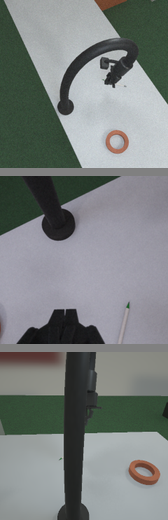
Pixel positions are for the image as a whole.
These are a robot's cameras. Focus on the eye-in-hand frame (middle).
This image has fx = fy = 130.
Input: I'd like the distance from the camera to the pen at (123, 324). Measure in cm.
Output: 29.1 cm
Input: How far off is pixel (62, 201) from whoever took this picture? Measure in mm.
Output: 1327 mm
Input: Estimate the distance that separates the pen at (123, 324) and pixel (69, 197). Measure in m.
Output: 1.318 m
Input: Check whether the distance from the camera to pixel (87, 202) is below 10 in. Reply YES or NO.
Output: NO
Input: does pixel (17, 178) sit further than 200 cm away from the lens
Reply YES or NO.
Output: NO
